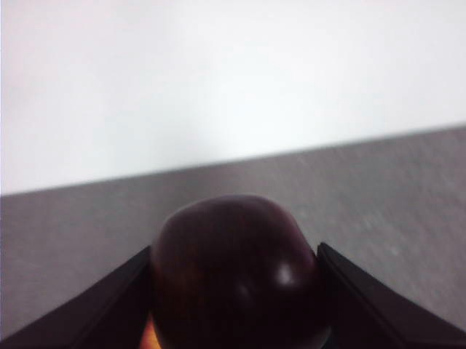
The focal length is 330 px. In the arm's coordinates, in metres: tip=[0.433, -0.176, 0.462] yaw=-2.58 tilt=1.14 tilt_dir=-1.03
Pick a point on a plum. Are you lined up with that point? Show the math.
Plum: at (237, 273)
Where the gripper would land, going straight down: (241, 254)
Error right in the picture ~ -0.004 m
Error up in the picture ~ -0.023 m
Picture right, in the arm's axes = (cos(yaw), sin(yaw)) = (cos(-2.58), sin(-2.58)) = (-0.846, -0.533)
Picture up, in the arm's axes = (-sin(yaw), cos(yaw)) = (0.533, -0.846)
Move = error right * picture right + error up * picture up = -0.004 * (-0.846, -0.533) + (-0.023) * (0.533, -0.846) = (-0.009, 0.022) m
Target = tip + move = (0.433, -0.176) + (-0.009, 0.022) = (0.424, -0.154) m
Length of the move = sqrt((-0.009)**2 + 0.022**2) = 0.024 m
Lined up (within 0.02 m)? 0.024 >= 0.02, so no
